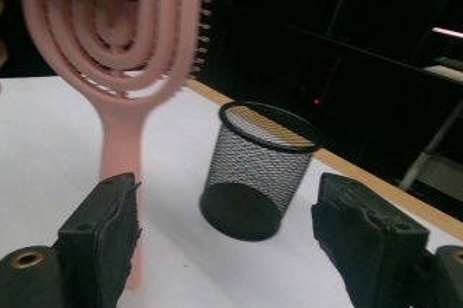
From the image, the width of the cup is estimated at 7.6 cm.
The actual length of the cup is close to 12.4 cm.
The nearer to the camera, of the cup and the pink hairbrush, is the pink hairbrush.
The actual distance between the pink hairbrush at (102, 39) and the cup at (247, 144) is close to 13.8 cm.
